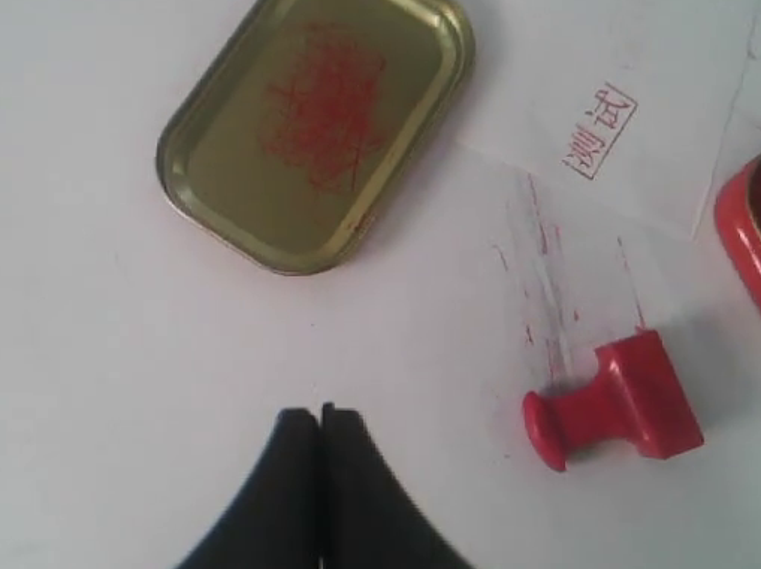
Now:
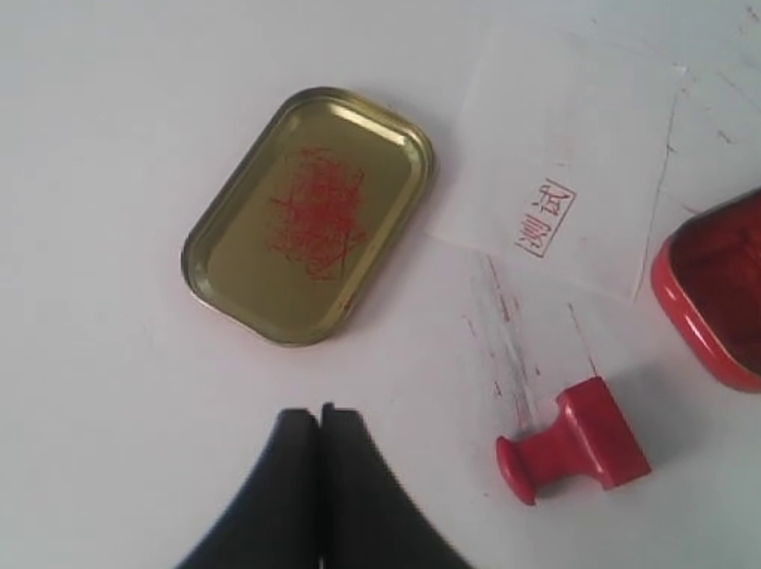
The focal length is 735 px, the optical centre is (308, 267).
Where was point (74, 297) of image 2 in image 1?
[21, 198]
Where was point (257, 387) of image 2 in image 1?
[247, 321]
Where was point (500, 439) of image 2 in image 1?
[530, 395]
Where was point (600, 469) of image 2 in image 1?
[646, 437]
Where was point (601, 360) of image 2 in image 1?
[649, 306]
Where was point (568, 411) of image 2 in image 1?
[614, 368]
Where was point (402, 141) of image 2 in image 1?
[435, 21]
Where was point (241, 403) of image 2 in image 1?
[227, 339]
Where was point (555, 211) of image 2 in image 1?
[611, 123]
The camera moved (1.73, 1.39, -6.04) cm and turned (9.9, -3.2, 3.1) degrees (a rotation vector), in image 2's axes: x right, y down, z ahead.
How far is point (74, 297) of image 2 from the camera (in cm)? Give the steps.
Match in image 1: (21, 198)
Lens distortion: small
Corrected for the turn = (21, 198) rotated by (-9.9, 3.2, -3.1) degrees = (67, 340)
Disparity in y = 340 - 297 = 43 px
Pixels from centre = 340 - 267 = 73 px
Depth = (focal length * move down - pixels from centre * move ahead) / disparity = (735 * 1.39 - 73 * (-6.04)) / 43 = (1021.65 - (-440.92)) / 43 = 1462.57 / 43 = 34.0 cm
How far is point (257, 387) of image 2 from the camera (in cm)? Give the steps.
Match in image 1: (247, 321)
Lens distortion: small
Corrected for the turn = (247, 321) rotated by (-9.9, 3.2, -3.1) degrees = (294, 453)
Disparity in y = 453 - 387 = 66 px
Pixels from centre = 453 - 267 = 186 px
Depth = (focal length * move down - pixels from centre * move ahead) / disparity = (735 * 1.39 - 186 * (-6.04)) / 66 = (1021.65 - (-1123.44)) / 66 = 2145.09 / 66 = 32.5 cm
